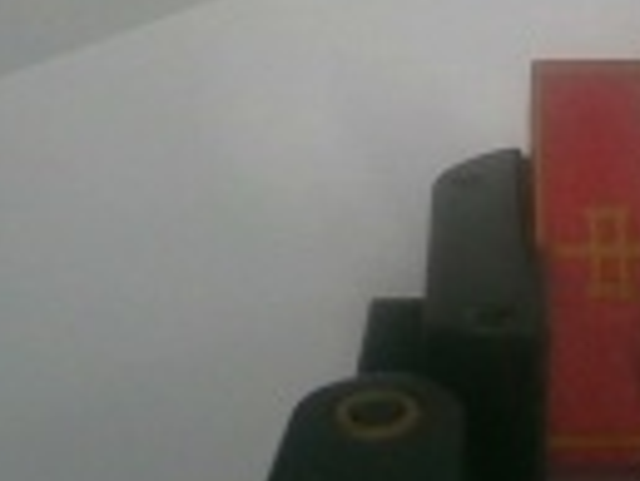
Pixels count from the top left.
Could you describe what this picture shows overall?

The blurry view is mostly a plain pale grey-white area. On the right are dark gripper-like parts, one with a gold-coloured ring, next to a red box-like object with gold line markings.

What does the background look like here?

It is a plain, pale grey-white surface with a slightly darker grey area in the top left corner.

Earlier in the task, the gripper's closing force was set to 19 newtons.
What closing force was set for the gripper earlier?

19 newtons

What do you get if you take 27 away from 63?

36

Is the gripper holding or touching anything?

A dark gripper part looks right up against a red box-like object with gold lines, but it isn't clear whether it is gripping it.

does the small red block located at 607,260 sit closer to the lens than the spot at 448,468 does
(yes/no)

no

